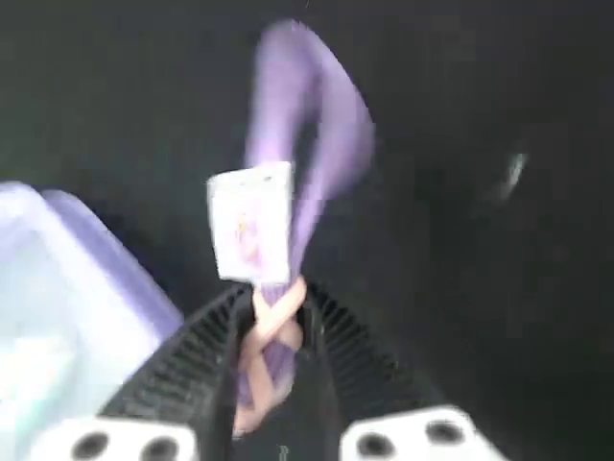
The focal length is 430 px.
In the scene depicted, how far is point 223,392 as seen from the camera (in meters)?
0.09

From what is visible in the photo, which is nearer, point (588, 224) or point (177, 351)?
point (177, 351)

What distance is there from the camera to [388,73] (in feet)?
0.72

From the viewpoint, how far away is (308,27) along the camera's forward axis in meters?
0.23

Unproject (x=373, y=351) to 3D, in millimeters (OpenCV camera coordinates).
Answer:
(17, 30, 103)

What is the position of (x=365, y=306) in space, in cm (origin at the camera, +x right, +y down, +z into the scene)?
(3.2, 4.1, 21.5)

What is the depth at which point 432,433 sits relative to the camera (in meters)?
0.08

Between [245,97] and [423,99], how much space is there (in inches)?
3.57

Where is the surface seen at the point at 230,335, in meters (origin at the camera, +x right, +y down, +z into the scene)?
(-0.018, 0.028, 0.109)

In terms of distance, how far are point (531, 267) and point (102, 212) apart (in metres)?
0.22

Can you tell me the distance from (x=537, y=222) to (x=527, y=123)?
1.92 inches

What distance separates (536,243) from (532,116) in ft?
0.20

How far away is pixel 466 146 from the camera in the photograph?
0.22 metres

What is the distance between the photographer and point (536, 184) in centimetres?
21.3

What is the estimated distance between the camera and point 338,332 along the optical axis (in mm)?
111

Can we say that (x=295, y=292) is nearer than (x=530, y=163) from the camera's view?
Yes

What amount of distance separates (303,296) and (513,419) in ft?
0.49

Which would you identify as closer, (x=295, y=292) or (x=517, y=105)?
(x=295, y=292)

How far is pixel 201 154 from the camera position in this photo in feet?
0.74

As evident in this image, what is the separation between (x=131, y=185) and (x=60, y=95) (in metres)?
0.06

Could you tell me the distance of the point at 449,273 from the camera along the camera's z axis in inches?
8.39
